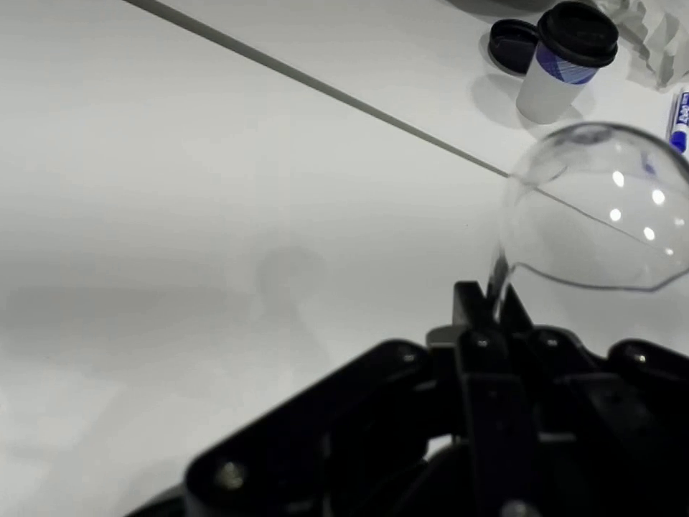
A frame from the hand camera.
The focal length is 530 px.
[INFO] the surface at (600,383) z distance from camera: 10cm
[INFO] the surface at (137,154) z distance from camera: 45cm
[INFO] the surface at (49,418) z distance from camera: 34cm
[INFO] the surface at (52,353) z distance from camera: 36cm
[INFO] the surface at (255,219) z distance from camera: 44cm
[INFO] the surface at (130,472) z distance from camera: 33cm
